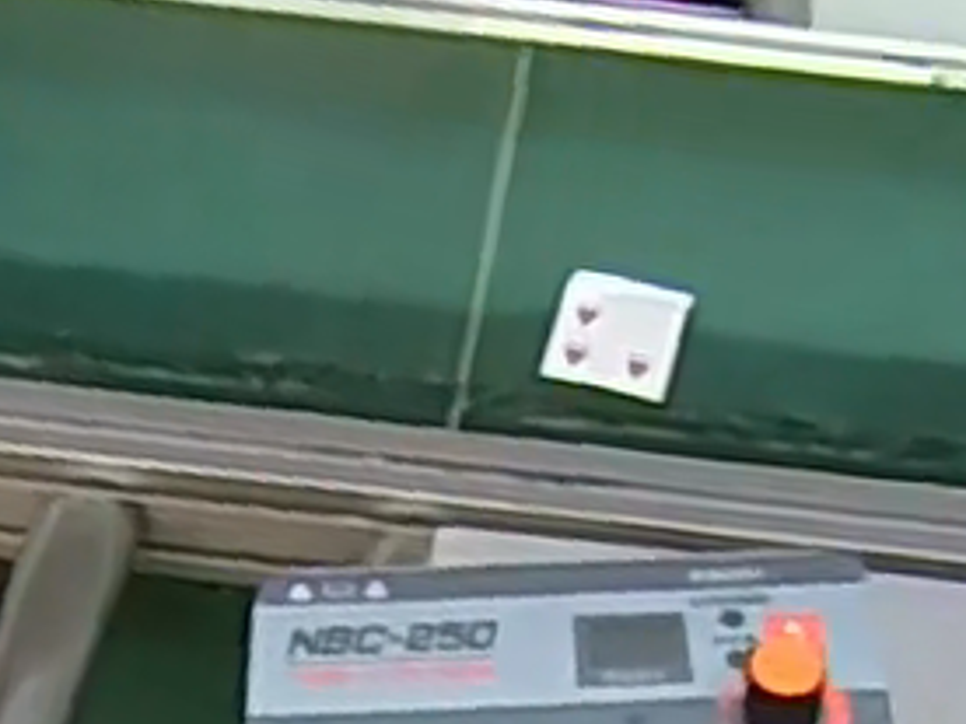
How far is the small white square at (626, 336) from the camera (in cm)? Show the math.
Edge pixels: (551, 322), (680, 352)
Physical span ≈ 6.3 cm
Span in pixels = √((680 - 551)² + (352 - 322)²) = 132 px
Focal length ≈ 2070 px
Depth = focal length × physical span / span in pixels = 2070 × 6.3 / 132 = 98.8 cm
